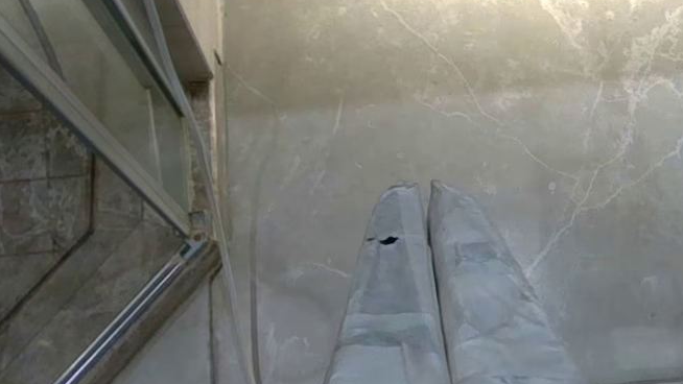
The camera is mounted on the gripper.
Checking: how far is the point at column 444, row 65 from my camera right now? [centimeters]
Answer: 74.4 centimeters
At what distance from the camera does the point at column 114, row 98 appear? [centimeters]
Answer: 49.2 centimeters
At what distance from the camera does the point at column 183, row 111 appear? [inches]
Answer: 26.5 inches
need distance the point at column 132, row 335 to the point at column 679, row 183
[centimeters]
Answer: 56.1 centimeters
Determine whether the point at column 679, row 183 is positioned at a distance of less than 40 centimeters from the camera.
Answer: nope
